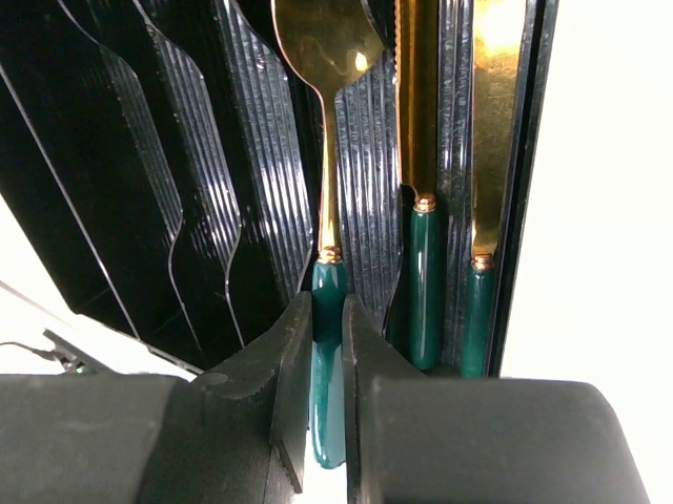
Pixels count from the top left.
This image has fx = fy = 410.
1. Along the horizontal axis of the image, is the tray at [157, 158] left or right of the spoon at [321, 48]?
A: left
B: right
A
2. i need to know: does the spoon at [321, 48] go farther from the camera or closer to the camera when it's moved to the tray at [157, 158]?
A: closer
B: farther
B
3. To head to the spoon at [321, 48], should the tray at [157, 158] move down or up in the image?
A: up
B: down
A
